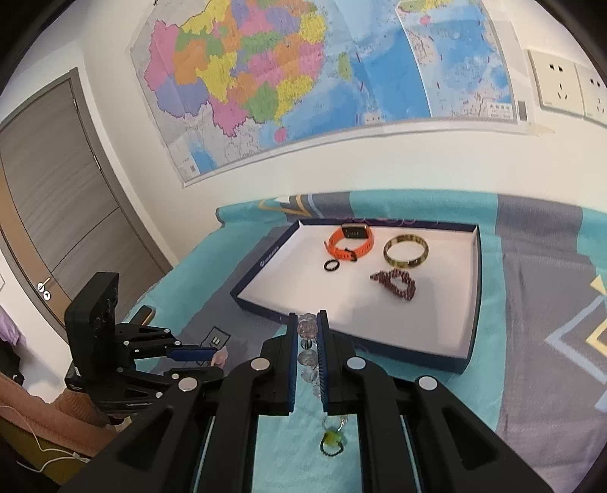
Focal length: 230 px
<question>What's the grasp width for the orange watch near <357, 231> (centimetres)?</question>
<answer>Maybe 6.9 cm.</answer>
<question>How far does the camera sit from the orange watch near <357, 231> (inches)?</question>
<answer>About 13.4 in from the camera.</answer>
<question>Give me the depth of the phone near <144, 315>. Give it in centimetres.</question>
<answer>It's roughly 39.4 cm from the lens.</answer>
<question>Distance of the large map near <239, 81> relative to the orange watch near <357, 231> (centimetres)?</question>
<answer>~38.0 cm</answer>
